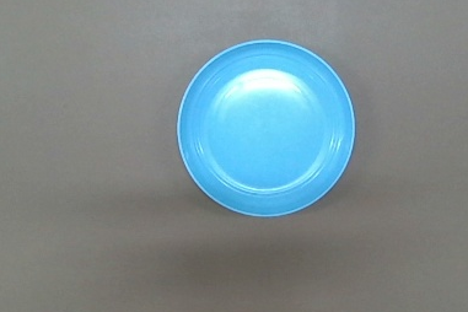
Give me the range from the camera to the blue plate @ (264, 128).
around 55 cm
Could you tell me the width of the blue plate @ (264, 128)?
around 20 cm
